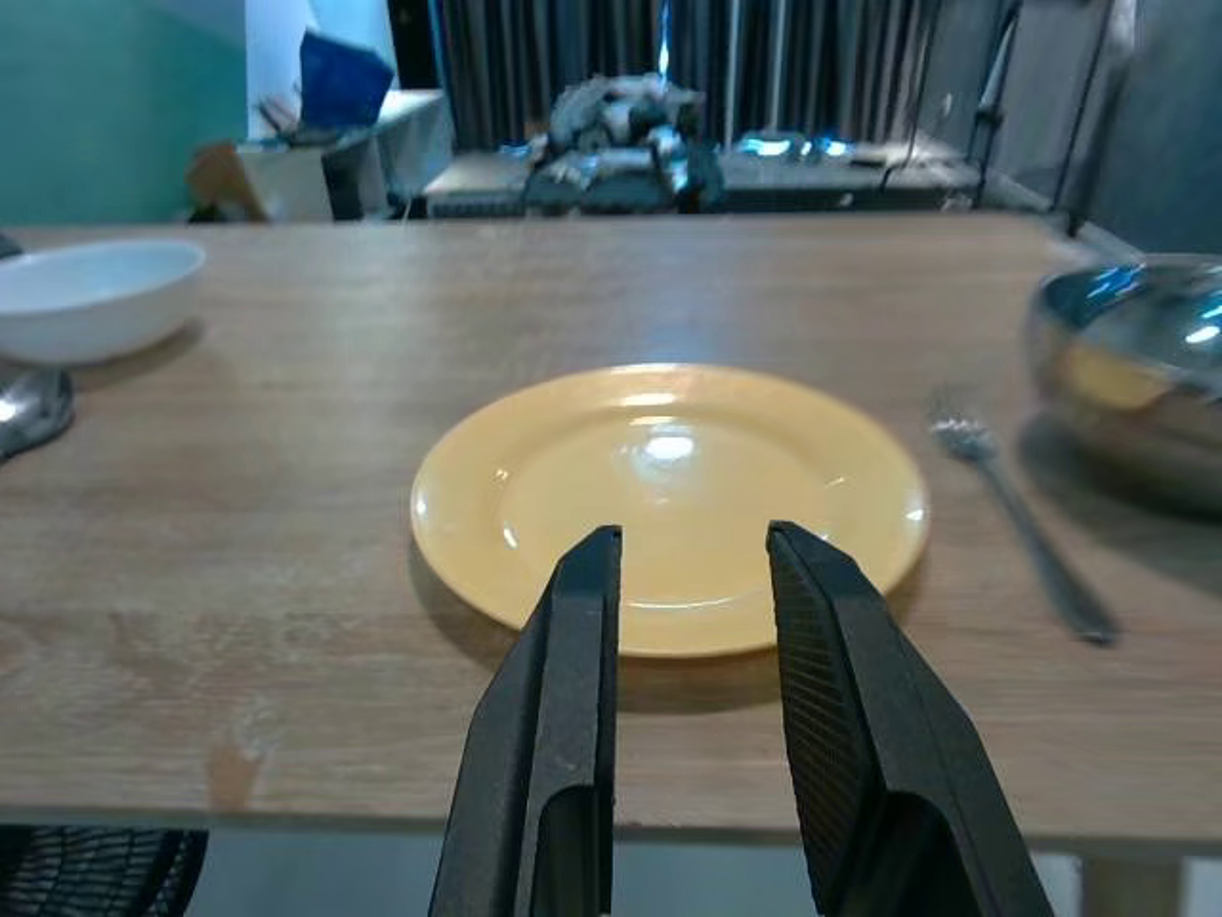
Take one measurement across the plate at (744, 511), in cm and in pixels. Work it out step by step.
Physical size: about 19.6 cm
Edge pixels: (411, 511), (927, 511)
Size in pixels = 927 - 411 = 516 px
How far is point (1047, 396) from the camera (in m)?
0.349
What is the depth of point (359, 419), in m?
0.414
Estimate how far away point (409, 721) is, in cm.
23.8
